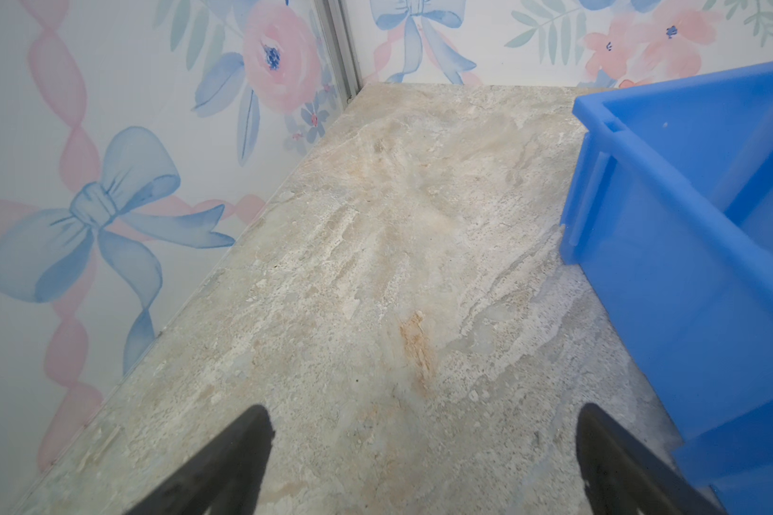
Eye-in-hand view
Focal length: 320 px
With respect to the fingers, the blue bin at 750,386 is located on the right.
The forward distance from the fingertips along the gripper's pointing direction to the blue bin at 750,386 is 2.3 centimetres.
